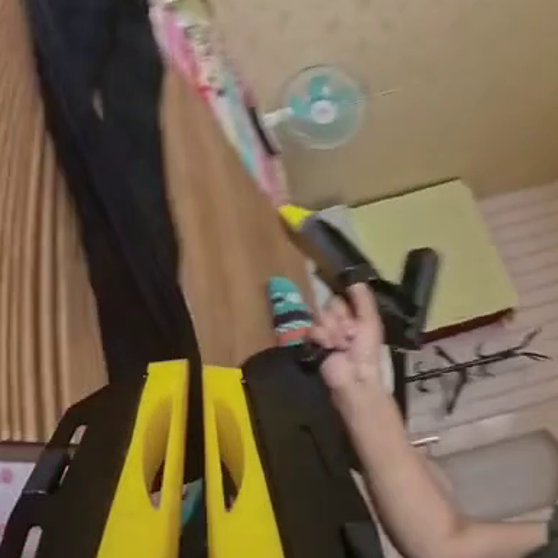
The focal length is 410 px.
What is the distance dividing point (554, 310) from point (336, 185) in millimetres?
1663

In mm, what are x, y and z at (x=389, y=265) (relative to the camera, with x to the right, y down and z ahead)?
(678, -98, 2516)

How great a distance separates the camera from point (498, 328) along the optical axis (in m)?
2.511

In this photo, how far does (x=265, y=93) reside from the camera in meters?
1.811

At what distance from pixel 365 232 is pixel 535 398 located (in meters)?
1.538

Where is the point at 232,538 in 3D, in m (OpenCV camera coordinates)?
(-0.007, 0.047, 0.065)

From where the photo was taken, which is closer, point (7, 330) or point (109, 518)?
point (109, 518)

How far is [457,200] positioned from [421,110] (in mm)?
730

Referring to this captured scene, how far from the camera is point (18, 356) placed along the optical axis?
0.730 feet

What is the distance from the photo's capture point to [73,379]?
266mm

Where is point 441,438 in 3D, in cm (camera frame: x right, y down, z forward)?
(108.0, 96.0, 241.5)

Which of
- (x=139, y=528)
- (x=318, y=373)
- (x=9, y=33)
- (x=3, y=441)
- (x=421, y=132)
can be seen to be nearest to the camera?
(x=139, y=528)

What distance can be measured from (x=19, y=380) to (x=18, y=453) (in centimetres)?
4.7

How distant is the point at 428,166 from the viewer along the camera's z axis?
8.178ft

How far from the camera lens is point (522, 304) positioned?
254.6 centimetres

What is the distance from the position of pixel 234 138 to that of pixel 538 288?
7.794ft

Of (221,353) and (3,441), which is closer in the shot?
(3,441)

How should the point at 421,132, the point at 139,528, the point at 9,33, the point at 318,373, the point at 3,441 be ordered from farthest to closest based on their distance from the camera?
the point at 421,132
the point at 318,373
the point at 9,33
the point at 3,441
the point at 139,528

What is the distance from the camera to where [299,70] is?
1.597 metres

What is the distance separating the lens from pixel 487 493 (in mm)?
2285

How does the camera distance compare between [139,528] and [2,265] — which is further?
[2,265]

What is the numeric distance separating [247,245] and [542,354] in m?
2.416

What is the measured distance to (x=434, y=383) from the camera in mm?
2448
